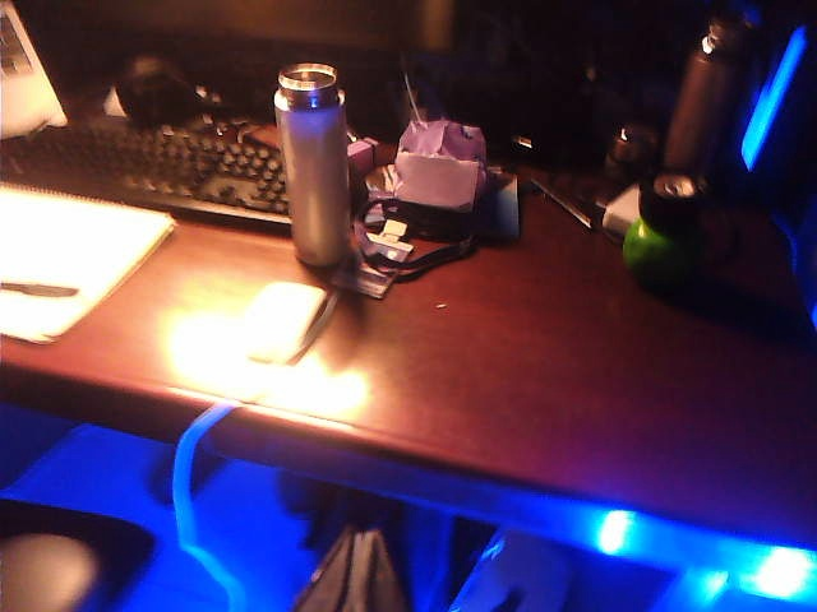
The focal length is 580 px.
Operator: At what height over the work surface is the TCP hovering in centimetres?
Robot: 29.9 centimetres
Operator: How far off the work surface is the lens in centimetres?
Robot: 38.9 centimetres
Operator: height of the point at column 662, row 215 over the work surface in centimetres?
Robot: 8.7 centimetres
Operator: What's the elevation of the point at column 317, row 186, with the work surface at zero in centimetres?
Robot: 9.9 centimetres
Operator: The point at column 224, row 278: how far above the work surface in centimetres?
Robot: 0.0 centimetres
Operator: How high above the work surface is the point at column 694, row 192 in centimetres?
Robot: 10.9 centimetres
